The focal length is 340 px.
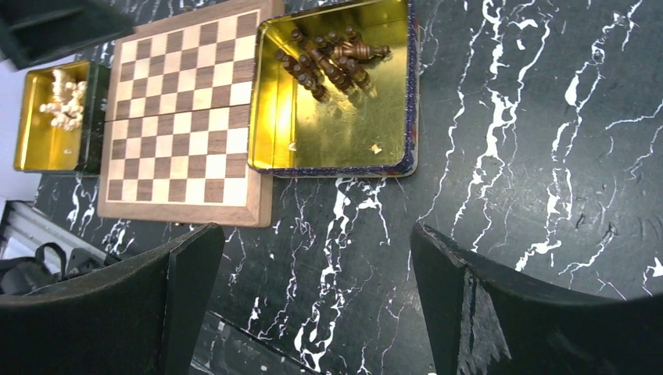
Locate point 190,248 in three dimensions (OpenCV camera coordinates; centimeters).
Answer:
(-4.9, 2.0, 11.7)

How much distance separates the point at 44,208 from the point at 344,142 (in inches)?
22.73

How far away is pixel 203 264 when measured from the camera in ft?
0.424

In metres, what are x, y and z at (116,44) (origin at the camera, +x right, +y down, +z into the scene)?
(-0.333, -0.226, 0.518)

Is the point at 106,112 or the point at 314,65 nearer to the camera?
the point at 314,65

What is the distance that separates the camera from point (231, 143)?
0.408 metres

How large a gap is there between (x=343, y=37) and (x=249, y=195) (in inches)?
8.18

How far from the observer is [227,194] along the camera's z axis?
0.404 meters

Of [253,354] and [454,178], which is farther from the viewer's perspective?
[253,354]

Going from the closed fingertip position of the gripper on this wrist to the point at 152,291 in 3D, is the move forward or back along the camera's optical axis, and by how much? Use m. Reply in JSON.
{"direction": "back", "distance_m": 0.058}

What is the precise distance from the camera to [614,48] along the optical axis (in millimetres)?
287

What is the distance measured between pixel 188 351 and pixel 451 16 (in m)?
0.370

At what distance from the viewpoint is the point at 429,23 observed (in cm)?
35.3

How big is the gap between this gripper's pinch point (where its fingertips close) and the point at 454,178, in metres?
0.221

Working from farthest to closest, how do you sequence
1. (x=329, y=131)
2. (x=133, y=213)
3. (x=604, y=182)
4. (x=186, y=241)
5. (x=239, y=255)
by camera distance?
(x=133, y=213), (x=239, y=255), (x=329, y=131), (x=604, y=182), (x=186, y=241)

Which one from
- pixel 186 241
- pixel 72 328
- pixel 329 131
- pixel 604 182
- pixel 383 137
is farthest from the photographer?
pixel 329 131

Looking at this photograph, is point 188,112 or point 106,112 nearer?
point 188,112

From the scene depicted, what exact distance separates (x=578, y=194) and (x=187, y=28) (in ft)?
1.629

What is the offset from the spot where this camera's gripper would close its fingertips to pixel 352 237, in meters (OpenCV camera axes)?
(0.029, 0.032, 0.214)

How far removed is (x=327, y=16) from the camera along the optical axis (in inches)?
14.07

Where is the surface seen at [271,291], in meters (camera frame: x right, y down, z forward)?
(-0.071, 0.117, 0.396)

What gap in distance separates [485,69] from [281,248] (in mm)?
287

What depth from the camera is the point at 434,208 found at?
0.333m

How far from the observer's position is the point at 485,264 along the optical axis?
9.6 centimetres

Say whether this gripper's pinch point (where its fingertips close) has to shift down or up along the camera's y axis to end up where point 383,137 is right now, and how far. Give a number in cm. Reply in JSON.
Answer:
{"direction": "up", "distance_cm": 7.3}

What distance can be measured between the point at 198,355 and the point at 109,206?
24.8cm

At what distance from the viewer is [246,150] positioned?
398 mm
